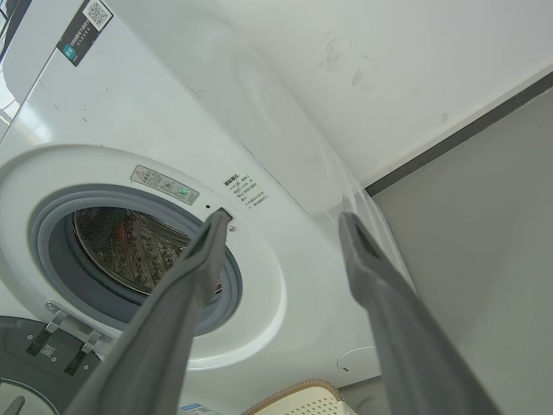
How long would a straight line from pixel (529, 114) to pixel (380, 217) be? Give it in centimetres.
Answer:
49.3 cm
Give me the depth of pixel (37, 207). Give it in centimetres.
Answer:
39.1 cm
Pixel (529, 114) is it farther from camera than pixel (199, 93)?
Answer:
yes
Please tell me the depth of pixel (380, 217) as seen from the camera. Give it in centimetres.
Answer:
83.6 cm
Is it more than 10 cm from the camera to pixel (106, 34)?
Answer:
yes
